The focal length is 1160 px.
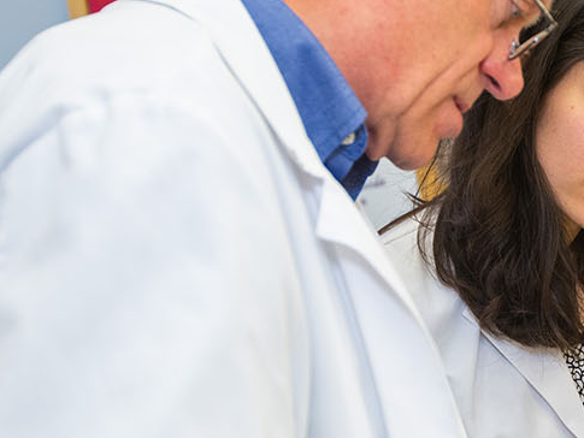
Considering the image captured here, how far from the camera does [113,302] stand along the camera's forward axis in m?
0.62

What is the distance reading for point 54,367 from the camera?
614mm

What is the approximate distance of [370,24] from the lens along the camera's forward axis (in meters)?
0.86

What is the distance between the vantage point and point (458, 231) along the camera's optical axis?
1.60m

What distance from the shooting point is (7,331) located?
0.63m

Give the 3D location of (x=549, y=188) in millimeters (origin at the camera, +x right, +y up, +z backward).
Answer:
(353, 41, -1570)

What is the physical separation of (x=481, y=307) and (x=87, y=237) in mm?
996

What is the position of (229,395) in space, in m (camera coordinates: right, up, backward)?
(-0.03, -0.09, -0.63)

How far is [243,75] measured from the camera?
773mm

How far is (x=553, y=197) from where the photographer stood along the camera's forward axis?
1.57 m

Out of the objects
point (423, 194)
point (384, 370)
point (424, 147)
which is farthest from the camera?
point (423, 194)

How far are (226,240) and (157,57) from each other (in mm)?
136

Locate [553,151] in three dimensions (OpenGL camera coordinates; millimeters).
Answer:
(356, 93, -1558)

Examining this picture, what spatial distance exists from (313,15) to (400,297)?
0.74 ft

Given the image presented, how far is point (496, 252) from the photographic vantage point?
1.58 meters

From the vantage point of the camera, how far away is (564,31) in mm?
1554

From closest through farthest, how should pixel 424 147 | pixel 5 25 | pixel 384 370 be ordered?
pixel 384 370, pixel 424 147, pixel 5 25

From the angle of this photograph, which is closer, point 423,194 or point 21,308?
point 21,308

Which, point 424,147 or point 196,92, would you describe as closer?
point 196,92

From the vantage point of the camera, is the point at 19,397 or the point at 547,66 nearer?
the point at 19,397

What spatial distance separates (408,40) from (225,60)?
0.55ft

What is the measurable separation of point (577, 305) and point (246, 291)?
3.42 ft

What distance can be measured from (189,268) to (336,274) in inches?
7.9
